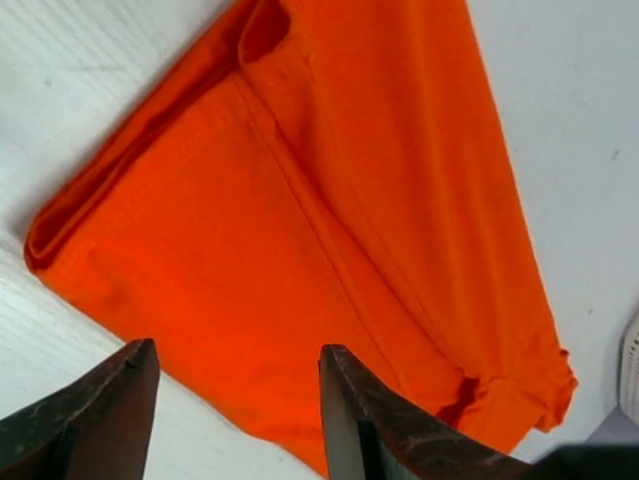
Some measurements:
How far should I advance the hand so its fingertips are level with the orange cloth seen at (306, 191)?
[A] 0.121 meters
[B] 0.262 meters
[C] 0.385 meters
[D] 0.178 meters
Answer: [A] 0.121 meters
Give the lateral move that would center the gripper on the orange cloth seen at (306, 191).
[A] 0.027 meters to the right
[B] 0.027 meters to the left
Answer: [A] 0.027 meters to the right
